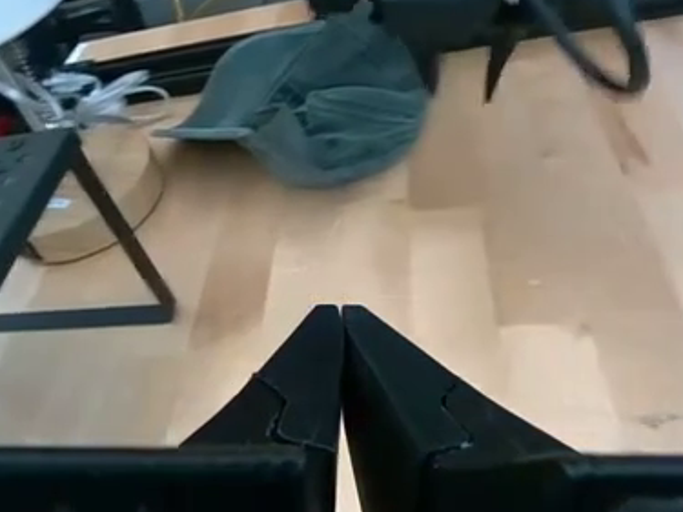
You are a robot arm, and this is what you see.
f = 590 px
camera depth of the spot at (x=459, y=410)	2.7 in
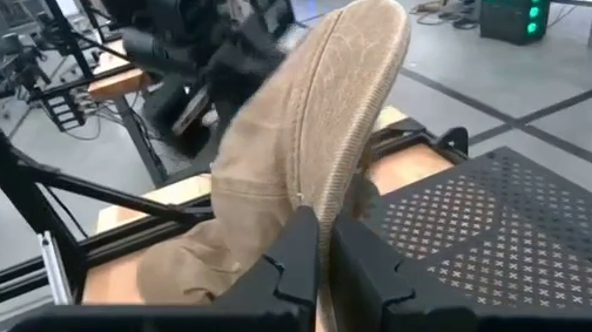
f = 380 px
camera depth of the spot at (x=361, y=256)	3.0 in
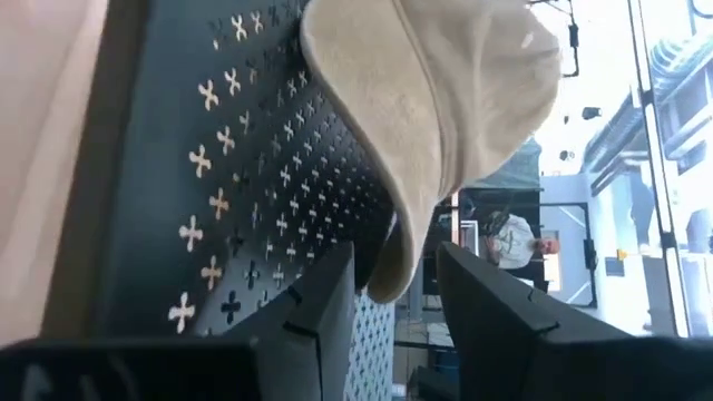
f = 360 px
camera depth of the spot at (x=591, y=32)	121.6 in
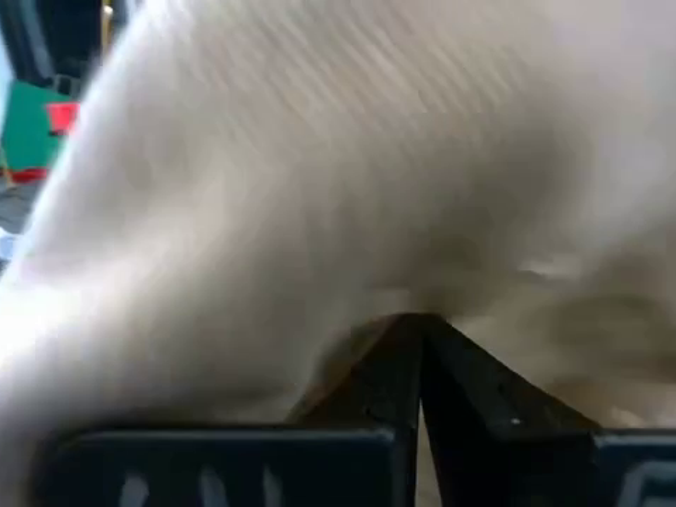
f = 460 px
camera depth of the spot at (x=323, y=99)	2.7 in
